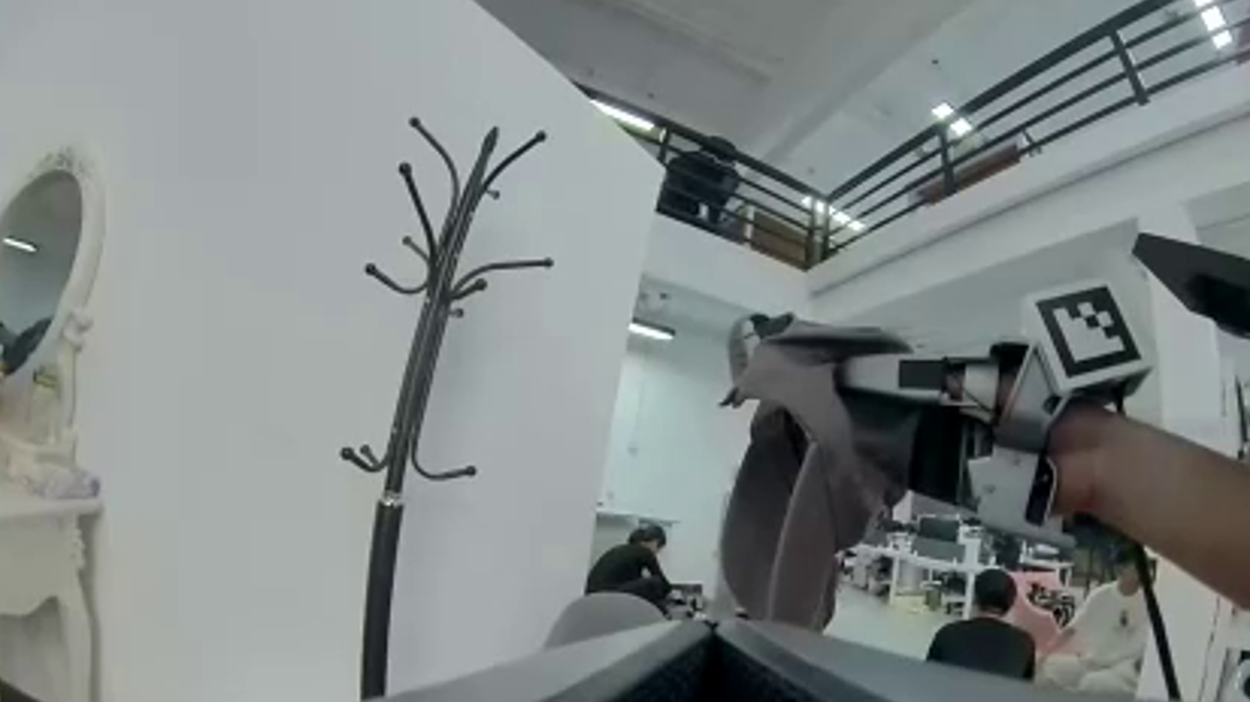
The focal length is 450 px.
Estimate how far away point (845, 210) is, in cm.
364.2
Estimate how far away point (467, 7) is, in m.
1.165
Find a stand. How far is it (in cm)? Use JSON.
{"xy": [440, 285], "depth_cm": 79.0}
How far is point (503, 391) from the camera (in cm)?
105.6
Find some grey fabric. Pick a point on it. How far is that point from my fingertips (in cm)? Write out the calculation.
Where the fingertips would meet: at (726, 589), depth ≈ 11.0 cm
Grey fabric: at (824, 464), depth ≈ 28.0 cm
Forward = object depth − fingertip depth = 28.0 − 11.0 = 17.0 cm
Right of the fingertips ≈ 7.4 cm
Down from the fingertips ≈ 0.0 cm
Straight-line distance = √(forward² + right² + down²) = √(17.0² + 7.4² + 0.0²) = 18.5 cm
